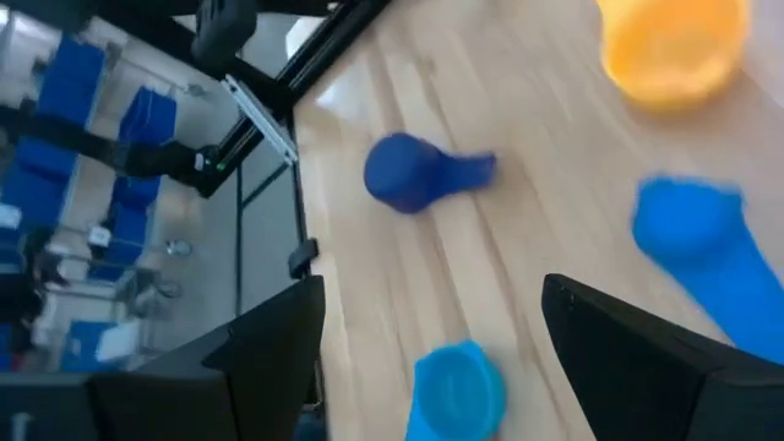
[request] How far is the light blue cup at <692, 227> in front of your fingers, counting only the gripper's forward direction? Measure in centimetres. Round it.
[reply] 11 centimetres
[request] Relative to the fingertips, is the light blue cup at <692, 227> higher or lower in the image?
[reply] higher
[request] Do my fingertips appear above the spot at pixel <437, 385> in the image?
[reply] yes
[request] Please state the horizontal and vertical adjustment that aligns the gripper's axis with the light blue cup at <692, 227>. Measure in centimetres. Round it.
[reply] right: 15 centimetres, then down: 2 centimetres
